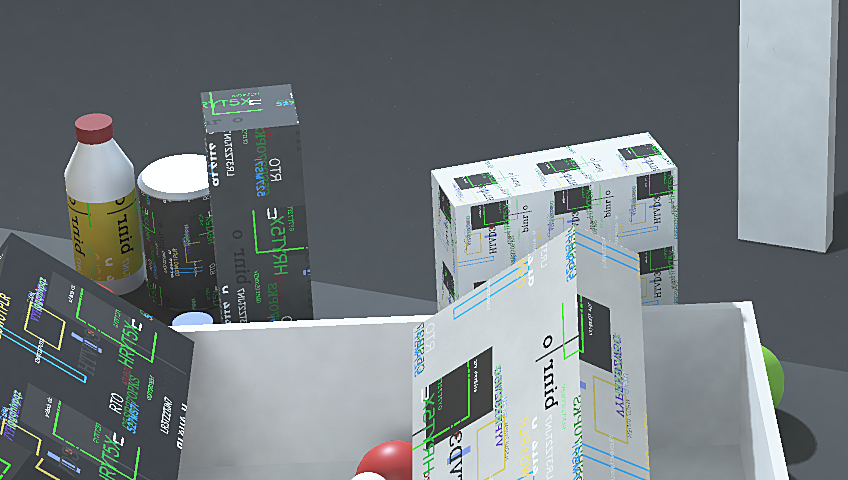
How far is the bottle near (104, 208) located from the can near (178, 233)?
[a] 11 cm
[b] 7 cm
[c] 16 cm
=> b
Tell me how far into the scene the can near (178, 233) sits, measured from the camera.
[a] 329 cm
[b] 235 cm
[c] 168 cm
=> b
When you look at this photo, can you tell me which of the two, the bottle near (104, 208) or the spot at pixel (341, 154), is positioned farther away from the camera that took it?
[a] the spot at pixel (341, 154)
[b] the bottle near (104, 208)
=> a
